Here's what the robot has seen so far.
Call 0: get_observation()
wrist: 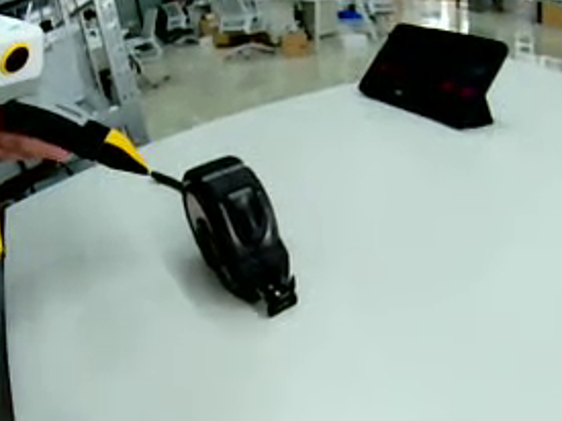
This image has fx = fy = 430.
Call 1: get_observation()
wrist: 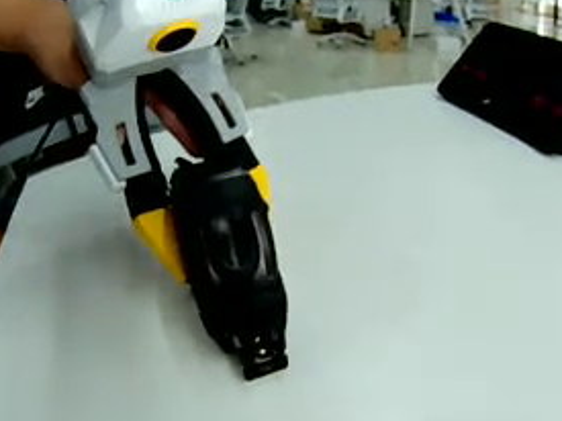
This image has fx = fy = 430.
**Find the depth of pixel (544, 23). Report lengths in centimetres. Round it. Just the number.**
421

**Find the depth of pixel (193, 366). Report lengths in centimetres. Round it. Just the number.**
22

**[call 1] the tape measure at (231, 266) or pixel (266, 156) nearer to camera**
tape measure at (231, 266)

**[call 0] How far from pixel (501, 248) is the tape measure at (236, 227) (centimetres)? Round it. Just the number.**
21

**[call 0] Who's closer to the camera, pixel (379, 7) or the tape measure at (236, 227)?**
tape measure at (236, 227)

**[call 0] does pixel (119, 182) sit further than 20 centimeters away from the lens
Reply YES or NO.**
YES.

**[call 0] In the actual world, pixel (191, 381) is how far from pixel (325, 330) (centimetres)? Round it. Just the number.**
9

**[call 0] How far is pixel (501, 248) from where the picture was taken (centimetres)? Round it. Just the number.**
32

